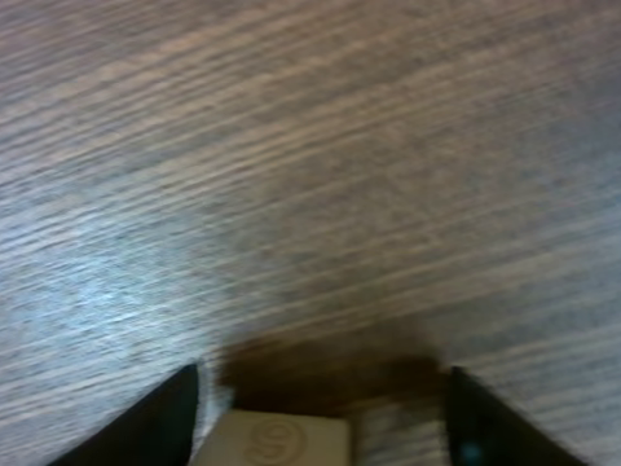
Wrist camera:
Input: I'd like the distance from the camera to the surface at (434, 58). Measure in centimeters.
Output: About 10.2 cm from the camera.
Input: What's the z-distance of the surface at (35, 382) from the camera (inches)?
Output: It's roughly 4.6 in from the lens.
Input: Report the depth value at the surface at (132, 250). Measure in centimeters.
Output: About 11.2 cm.
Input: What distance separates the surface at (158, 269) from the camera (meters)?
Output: Estimated at 0.112 m.
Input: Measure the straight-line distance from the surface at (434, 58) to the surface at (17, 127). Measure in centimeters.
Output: My estimate is 11.2 cm.
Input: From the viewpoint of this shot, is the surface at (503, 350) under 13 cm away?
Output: yes
